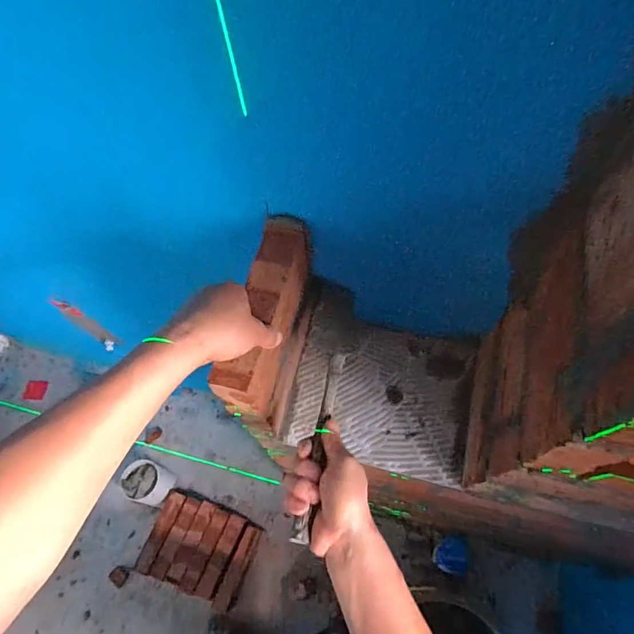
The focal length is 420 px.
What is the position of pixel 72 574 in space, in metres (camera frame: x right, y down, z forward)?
(-0.739, 0.779, 1.284)

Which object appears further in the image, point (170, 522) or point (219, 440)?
point (219, 440)

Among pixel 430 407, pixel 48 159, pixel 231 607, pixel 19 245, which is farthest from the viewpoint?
pixel 19 245

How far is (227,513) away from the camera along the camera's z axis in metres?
1.25

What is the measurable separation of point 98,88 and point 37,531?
1129 mm

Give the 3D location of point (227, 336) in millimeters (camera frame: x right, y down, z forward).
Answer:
(-80, 17, 381)

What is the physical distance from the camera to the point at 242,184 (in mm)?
1174

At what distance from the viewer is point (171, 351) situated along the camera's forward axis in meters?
0.34

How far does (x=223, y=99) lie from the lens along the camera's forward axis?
3.532ft

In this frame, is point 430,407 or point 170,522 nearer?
point 430,407

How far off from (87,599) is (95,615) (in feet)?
0.17

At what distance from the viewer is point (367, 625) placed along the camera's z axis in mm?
378

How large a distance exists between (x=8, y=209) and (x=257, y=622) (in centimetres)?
151.1

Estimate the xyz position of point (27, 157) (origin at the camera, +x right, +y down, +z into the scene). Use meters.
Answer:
(-0.914, -0.503, 1.341)

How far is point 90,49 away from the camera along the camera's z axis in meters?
0.99

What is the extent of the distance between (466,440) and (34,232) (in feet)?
5.22

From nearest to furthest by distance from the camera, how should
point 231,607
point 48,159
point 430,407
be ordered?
point 430,407, point 231,607, point 48,159

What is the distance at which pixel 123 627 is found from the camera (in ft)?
4.08

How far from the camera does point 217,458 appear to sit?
1.43 meters

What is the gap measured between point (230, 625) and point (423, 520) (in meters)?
0.62

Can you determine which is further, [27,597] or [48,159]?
[48,159]

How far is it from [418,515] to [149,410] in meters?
1.20

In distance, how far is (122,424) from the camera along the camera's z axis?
12.18 inches
